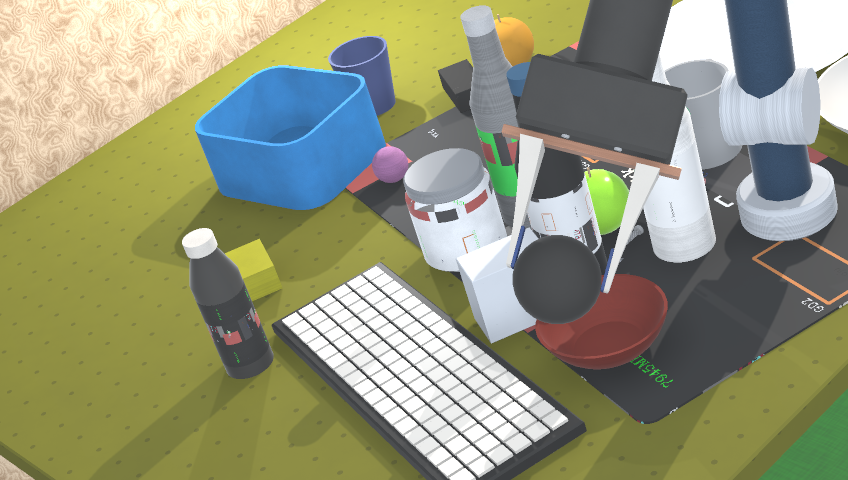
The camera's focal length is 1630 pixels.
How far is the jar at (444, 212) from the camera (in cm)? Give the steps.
Actual size ≈ 8.4 cm
Edges: (413, 223), (494, 195)
Size in pixels = √((494 − 413)² + (223 − 195)²) = 86 px
Depth = focal length × actual size / size in pixels = 1630 × 8.4 / 86 = 159.2 cm
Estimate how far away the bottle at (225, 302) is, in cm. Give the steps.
Actual size ≈ 4.8 cm
Edges: (201, 313), (247, 293)
Size in pixels = √((247 − 201)² + (313 − 293)²) = 50 px
Depth = focal length × actual size / size in pixels = 1630 × 4.8 / 50 = 156.5 cm
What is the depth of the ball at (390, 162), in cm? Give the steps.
Actual size ≈ 3.9 cm
Edges: (390, 146), (390, 182)
Size in pixels = 182 − 146 = 36 px
Depth = focal length × actual size / size in pixels = 1630 × 3.9 / 36 = 176.6 cm
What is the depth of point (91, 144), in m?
2.043
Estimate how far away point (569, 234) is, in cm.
148.2
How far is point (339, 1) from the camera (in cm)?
222.2
